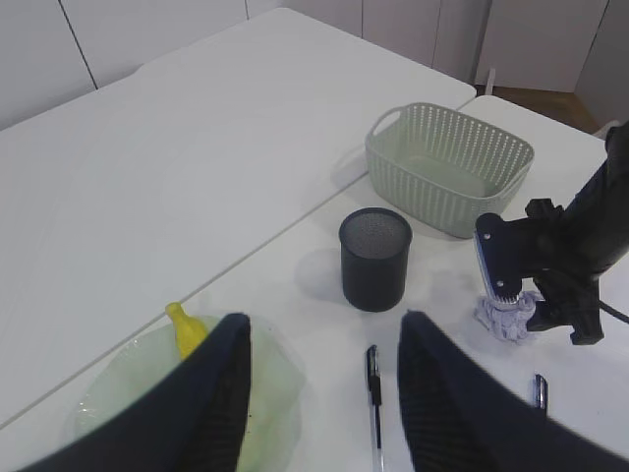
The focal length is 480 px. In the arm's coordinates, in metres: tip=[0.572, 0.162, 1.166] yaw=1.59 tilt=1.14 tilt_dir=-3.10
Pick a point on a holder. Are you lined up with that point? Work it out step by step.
Holder: pixel (373, 259)
Spot straight below the gripper: below the image
Offset right in the image ≈ 0.047 m
Offset up in the image ≈ 0.272 m
Image right, in the arm's axes = (cos(yaw), sin(yaw)) = (cos(1.59), sin(1.59)) = (-0.019, 1.000)
Image up, in the arm's axes = (-sin(yaw), cos(yaw)) = (-1.000, -0.019)
Move = offset right × image right + offset up × image up = 0.047 × (-0.019, 1.000) + 0.272 × (-1.000, -0.019) = (-0.273, 0.042) m
Target = tip + move = (0.572, 0.162) + (-0.273, 0.042) = (0.299, 0.204) m
Distance to move = √((-0.273)² + 0.042²) = 0.276 m
Lined up (within 0.02 m)? 0.276 ≥ 0.02, so no
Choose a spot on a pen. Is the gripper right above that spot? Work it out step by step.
Pen: pixel (373, 393)
Spot straight below the gripper: below the image
Offset right in the image ≈ 0.044 m
Offset up in the image ≈ 0.166 m
Image right, in the arm's axes = (cos(yaw), sin(yaw)) = (cos(1.59), sin(1.59)) = (-0.019, 1.000)
Image up, in the arm's axes = (-sin(yaw), cos(yaw)) = (-1.000, -0.019)
Move = offset right × image right + offset up × image up = 0.044 × (-0.019, 1.000) + 0.166 × (-1.000, -0.019) = (-0.167, 0.041) m
Target = tip + move = (0.572, 0.162) + (-0.167, 0.041) = (0.405, 0.203) m
Distance to move = √((-0.167)² + 0.041²) = 0.172 m
Lined up (within 0.02 m)? 0.172 ≥ 0.02, so no
